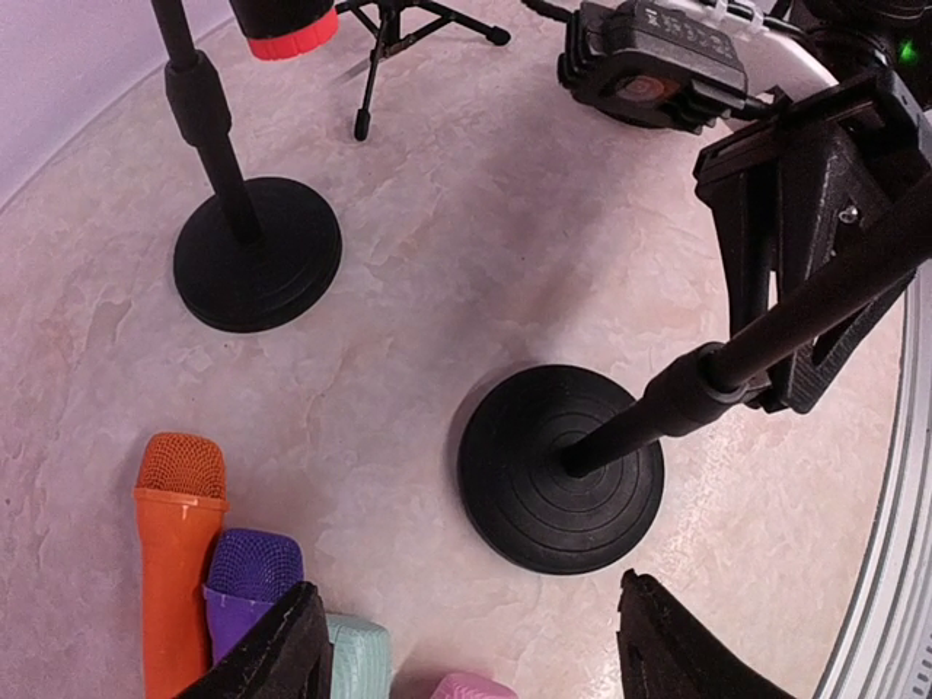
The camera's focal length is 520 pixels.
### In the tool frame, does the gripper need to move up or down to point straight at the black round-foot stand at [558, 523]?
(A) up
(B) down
(B)

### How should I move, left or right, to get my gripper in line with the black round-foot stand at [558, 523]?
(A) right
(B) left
(A)

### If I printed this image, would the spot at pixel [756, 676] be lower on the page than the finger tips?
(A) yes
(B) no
(A)

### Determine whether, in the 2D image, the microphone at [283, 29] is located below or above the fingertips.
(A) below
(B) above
(B)

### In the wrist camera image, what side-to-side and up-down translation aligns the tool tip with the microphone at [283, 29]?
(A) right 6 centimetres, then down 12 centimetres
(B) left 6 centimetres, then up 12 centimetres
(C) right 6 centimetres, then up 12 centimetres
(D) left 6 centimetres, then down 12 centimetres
(B)

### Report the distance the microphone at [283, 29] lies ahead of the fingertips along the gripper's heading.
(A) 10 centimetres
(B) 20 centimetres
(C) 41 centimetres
(A)

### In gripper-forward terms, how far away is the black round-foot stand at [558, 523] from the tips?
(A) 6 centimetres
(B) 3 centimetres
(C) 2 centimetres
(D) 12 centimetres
(D)

